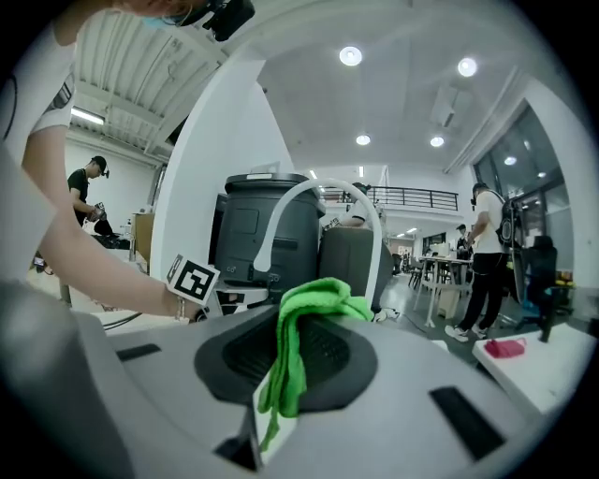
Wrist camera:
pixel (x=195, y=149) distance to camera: 0.5 metres
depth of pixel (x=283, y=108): 3.5 metres
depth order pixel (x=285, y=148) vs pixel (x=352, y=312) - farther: pixel (x=285, y=148)
